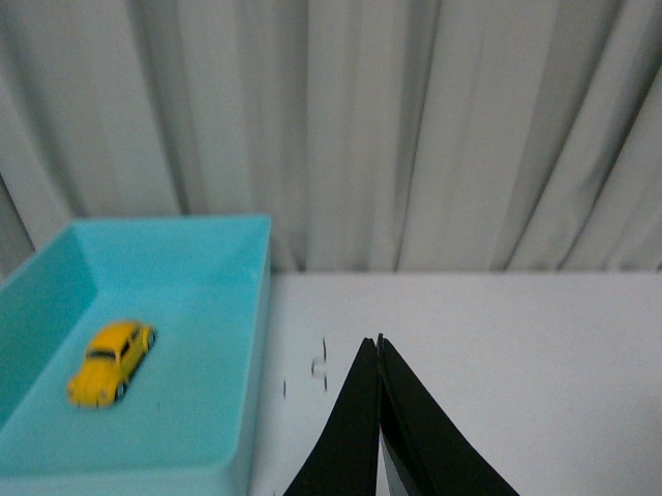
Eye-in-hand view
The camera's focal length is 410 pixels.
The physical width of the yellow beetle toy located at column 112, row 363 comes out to 5 cm.
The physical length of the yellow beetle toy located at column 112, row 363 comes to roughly 9 cm.
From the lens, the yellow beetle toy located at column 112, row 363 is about 39 cm away.
